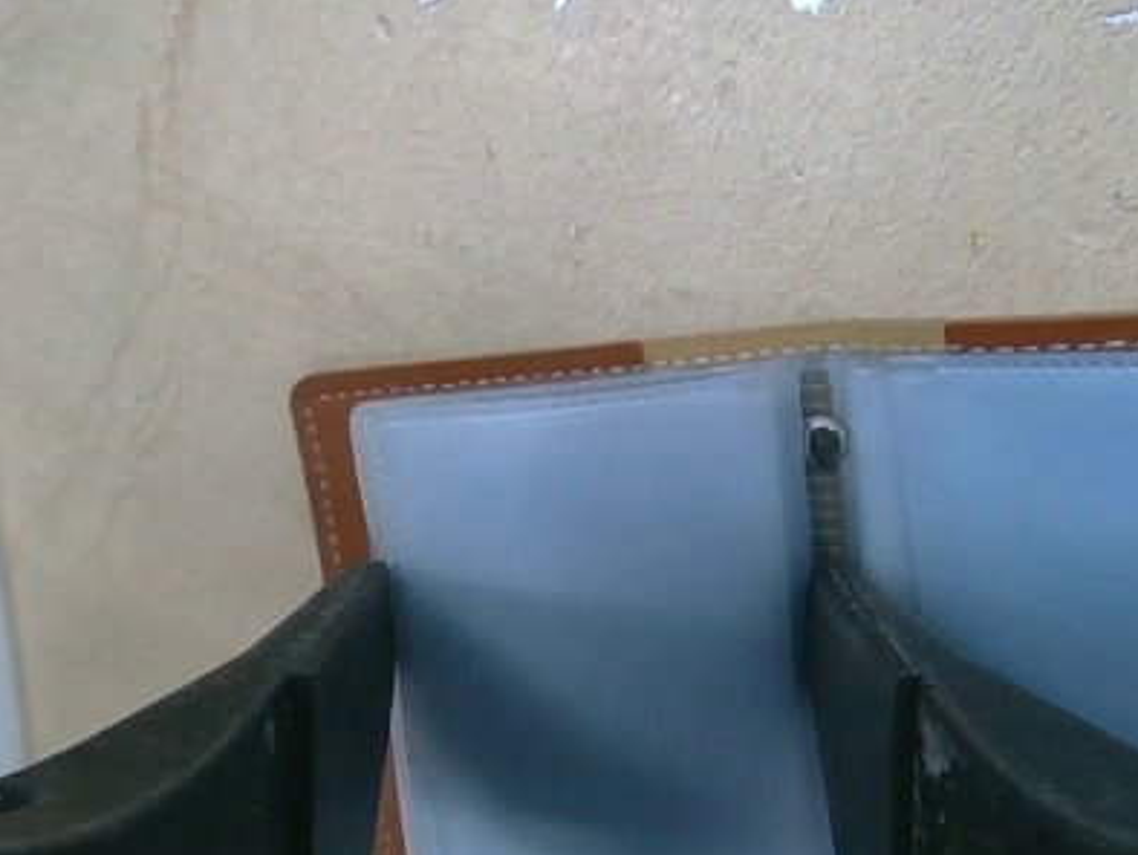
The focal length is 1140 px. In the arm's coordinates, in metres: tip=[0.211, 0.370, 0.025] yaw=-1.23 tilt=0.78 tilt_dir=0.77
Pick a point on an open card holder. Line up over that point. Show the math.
Open card holder: at (1119, 538)
Where the gripper would land: (608, 589)
Gap right in the picture ≈ 0.062 m
Gap up in the picture ≈ 0.012 m
Picture right, in the arm's axes = (cos(yaw), sin(yaw)) = (cos(-1.23), sin(-1.23)) = (0.334, -0.942)
Picture up, in the arm's axes = (-sin(yaw), cos(yaw)) = (0.942, 0.334)
Move = gap right * picture right + gap up * picture up = 0.062 * (0.334, -0.942) + 0.012 * (0.942, 0.334) = (0.032, -0.054) m
New position = tip + move = (0.211, 0.370) + (0.032, -0.054) = (0.243, 0.316) m
Distance to move = sqrt(0.032^2 + (-0.054)^2) = 0.063 m
Lined up already (within 0.02 m)? 0.063 >= 0.02, so no
